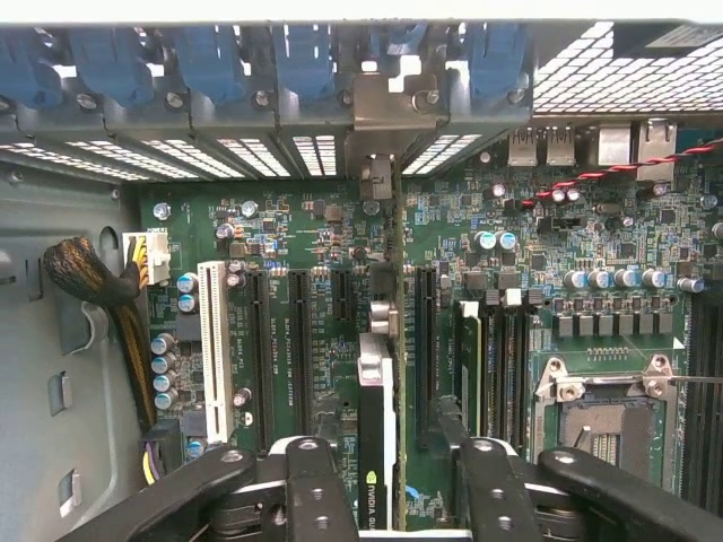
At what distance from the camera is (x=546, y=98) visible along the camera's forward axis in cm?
16.0

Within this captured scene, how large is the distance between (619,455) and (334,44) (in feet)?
0.801

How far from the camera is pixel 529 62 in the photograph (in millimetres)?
105

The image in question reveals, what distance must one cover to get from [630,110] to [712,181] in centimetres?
8.4

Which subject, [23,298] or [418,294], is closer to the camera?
[23,298]

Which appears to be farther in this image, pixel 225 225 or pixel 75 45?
pixel 225 225

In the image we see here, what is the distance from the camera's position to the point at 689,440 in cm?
23.4

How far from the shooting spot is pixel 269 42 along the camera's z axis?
99mm

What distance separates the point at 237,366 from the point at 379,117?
0.156 m

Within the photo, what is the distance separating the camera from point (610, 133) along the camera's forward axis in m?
0.190

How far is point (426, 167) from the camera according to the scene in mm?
183

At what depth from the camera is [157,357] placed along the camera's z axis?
21.3 centimetres

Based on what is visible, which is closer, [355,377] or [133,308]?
[133,308]

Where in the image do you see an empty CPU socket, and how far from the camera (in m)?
[606,425], 0.230 m

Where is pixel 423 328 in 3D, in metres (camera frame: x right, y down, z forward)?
(0.031, 0.025, 0.218)

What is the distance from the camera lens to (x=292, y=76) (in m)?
0.095

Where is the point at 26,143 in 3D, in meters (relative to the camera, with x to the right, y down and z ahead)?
(-0.089, -0.035, 0.117)

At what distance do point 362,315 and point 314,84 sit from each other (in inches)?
5.46
